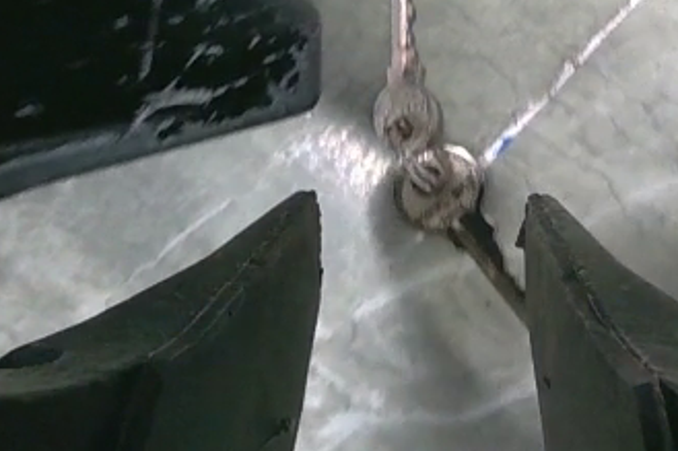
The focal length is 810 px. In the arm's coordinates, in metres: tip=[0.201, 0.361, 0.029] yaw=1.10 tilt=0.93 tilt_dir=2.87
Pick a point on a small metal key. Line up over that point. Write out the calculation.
Small metal key: at (409, 116)
Going straight down, the gripper lands at: (444, 206)
Error right in the picture ~ -0.007 m
Error up in the picture ~ 0.019 m
Picture right, in the arm's axes = (cos(yaw), sin(yaw)) = (cos(1.10), sin(1.10)) = (0.454, 0.891)
Picture up, in the arm's axes = (-sin(yaw), cos(yaw)) = (-0.891, 0.454)
Move = error right * picture right + error up * picture up = -0.007 * (0.454, 0.891) + 0.019 * (-0.891, 0.454) = (-0.020, 0.002) m
New position = tip + move = (0.201, 0.361) + (-0.020, 0.002) = (0.181, 0.363) m
Distance to move = sqrt((-0.020)**2 + 0.002**2) = 0.02010 m
Lined up before moving (within 0.02 m)? 0.02010 >= 0.02, so no
